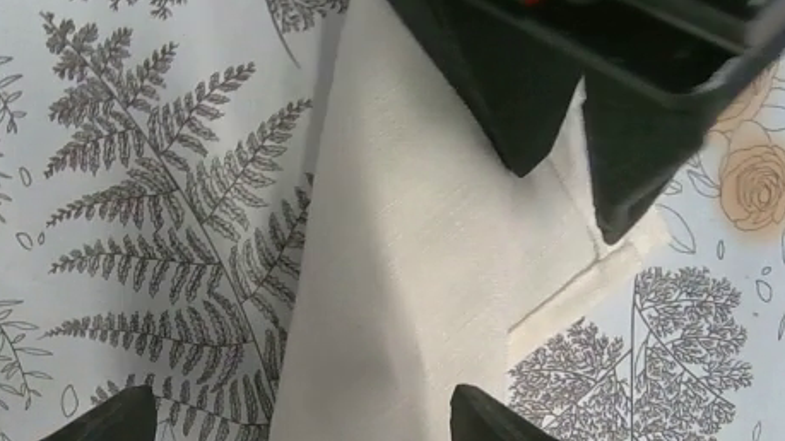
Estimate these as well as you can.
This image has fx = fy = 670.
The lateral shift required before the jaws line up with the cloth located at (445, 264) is 37 mm to the right.
